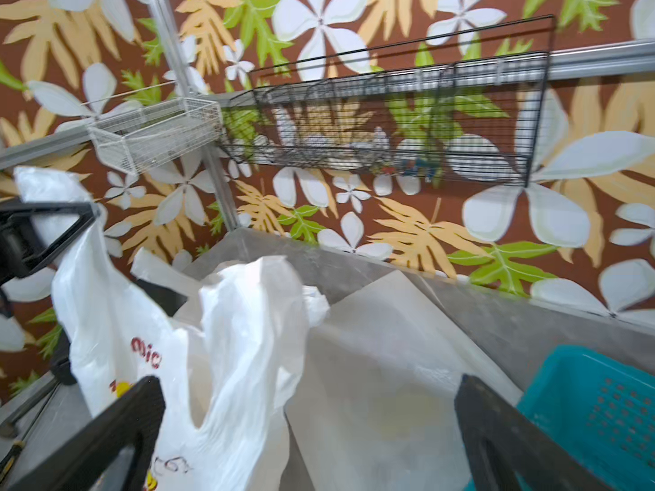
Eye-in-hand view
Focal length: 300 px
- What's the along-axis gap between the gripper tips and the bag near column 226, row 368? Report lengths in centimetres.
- It's 6 centimetres.
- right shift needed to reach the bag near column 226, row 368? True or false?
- False
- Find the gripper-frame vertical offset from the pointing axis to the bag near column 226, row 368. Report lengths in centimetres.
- Move the gripper 6 centimetres down.
